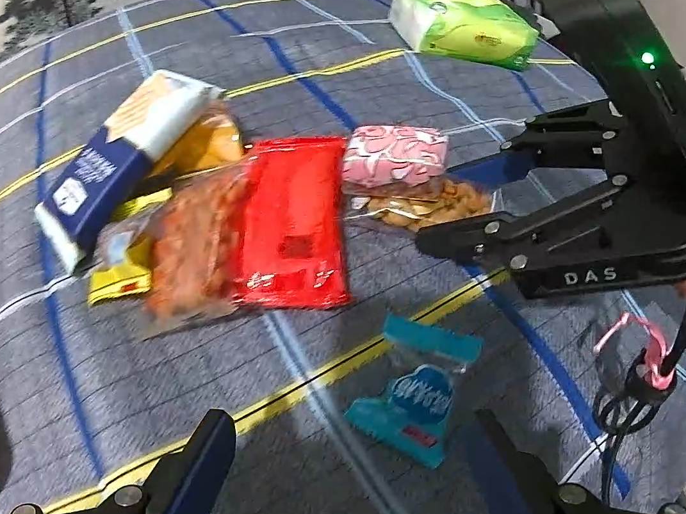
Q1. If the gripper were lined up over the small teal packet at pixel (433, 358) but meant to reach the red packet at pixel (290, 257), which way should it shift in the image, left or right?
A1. Left

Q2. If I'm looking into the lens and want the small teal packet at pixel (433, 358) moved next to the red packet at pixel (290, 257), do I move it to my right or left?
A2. Right

